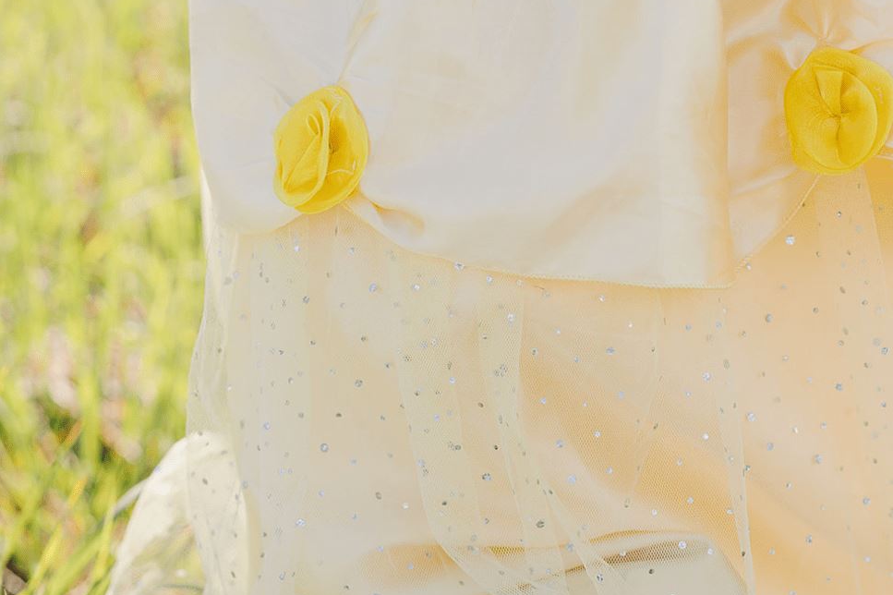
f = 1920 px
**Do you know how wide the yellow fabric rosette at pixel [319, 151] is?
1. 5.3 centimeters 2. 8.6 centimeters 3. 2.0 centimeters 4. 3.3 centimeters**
1

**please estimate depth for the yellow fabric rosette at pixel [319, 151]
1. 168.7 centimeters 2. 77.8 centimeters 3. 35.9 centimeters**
2

